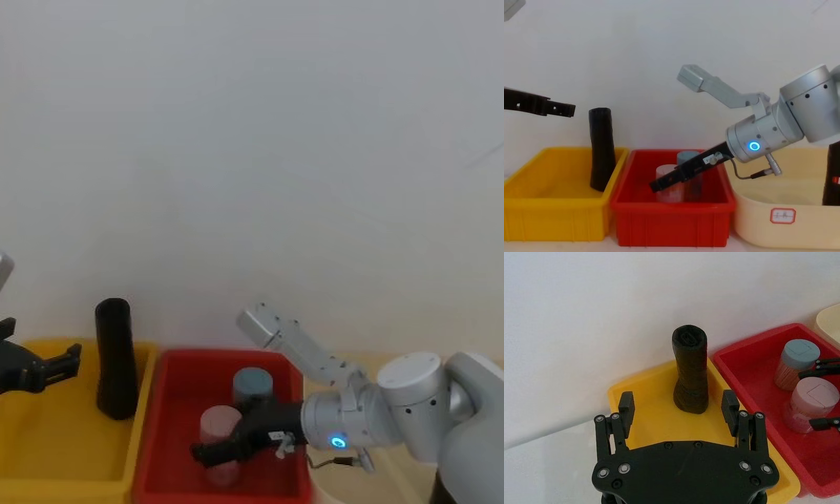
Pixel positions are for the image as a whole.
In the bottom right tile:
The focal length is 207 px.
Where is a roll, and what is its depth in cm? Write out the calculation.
Location: (690, 372)
Edges: (677, 369), (706, 369)
Size in pixels = 706 − 677 = 29 px
Physical size ≈ 4.0 cm
Distance = focal length × physical size ÷ size in pixels = 207 × 4.0 ÷ 29 = 28.6 cm
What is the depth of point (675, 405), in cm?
38.7
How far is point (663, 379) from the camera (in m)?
0.374
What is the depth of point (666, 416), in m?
0.375
